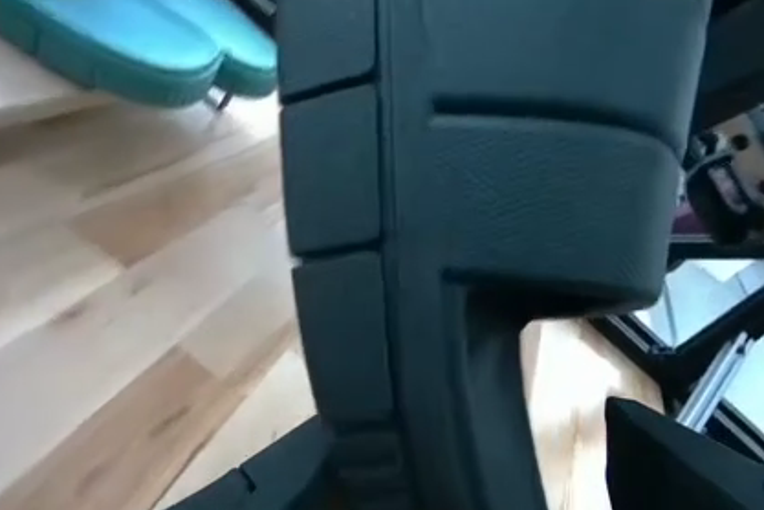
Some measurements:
If I poke the left side of the teal slide at (147, 43), as seen in the image, does it move closer to the black slide at (488, 105)?
Answer:
yes
In the camera image, which one lacks the other on its right side: the black slide at (488, 105) or the teal slide at (147, 43)?
Answer:
the black slide
